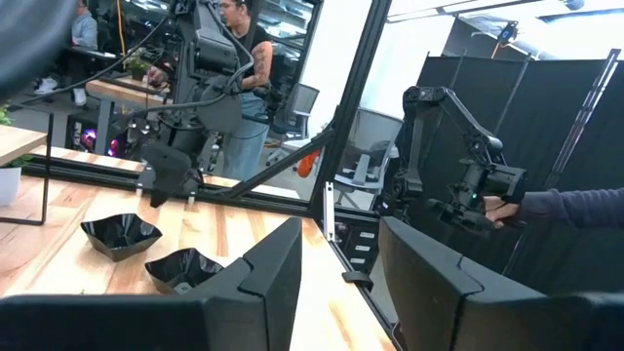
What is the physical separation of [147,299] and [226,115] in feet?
1.47

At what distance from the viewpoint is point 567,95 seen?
1668 millimetres

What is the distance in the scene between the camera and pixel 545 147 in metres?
1.71

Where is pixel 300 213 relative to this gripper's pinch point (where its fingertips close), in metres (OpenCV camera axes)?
(-0.044, 0.068, 0.704)

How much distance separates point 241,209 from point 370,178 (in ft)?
5.99

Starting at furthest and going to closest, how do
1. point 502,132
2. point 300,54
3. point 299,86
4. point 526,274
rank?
point 300,54, point 299,86, point 502,132, point 526,274

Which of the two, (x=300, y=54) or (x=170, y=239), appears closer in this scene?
(x=170, y=239)

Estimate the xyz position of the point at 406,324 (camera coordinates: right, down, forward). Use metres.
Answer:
(0.025, 0.039, 0.085)

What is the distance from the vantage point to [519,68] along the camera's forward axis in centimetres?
196.0

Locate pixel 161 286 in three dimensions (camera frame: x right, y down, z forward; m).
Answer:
(-0.205, 0.144, 0.423)

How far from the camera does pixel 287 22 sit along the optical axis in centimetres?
376.3

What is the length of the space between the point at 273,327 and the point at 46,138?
55.0 cm

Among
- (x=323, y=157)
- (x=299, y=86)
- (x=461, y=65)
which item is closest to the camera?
(x=323, y=157)

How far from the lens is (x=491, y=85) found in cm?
211.7

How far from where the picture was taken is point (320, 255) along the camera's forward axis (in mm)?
661

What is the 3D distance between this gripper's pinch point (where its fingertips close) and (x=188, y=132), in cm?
44.1

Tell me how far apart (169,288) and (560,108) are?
205.1 cm

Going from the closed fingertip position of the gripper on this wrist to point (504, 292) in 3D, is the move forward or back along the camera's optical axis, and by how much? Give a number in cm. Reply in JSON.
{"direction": "back", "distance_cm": 5.1}

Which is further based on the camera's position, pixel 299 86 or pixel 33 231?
pixel 299 86

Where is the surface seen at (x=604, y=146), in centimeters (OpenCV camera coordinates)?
(136.4, -15.1, 147.1)

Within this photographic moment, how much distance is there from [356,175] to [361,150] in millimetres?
199

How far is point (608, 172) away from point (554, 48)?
2337mm

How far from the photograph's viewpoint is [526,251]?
5.650 ft

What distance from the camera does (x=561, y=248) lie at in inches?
61.81

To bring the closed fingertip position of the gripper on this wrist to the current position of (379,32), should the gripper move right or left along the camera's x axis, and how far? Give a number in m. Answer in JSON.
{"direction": "right", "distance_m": 0.138}

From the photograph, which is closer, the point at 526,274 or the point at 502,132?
the point at 526,274

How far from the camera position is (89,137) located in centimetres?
225.9
